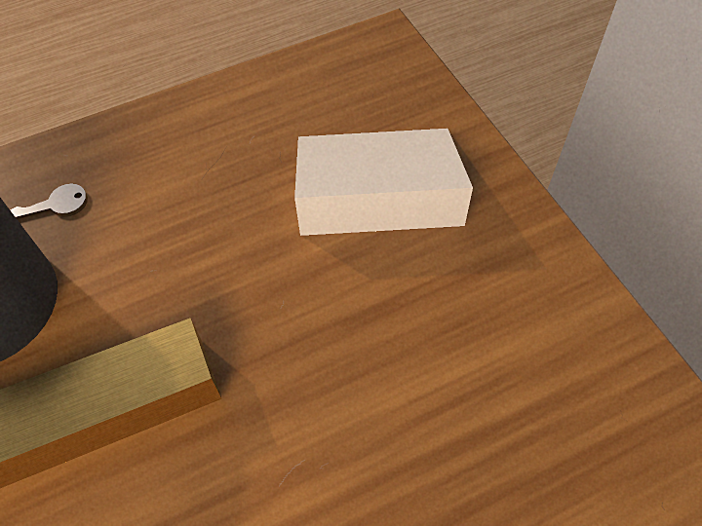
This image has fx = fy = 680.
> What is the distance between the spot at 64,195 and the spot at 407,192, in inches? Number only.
7.2
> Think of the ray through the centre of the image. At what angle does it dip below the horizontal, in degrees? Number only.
59
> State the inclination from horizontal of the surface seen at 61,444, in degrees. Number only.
90
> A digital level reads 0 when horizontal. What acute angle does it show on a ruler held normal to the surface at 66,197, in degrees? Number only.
90
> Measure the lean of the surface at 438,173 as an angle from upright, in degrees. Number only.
65
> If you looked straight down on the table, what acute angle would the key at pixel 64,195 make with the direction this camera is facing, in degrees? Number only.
83
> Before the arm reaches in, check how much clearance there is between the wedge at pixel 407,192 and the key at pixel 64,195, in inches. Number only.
4.5
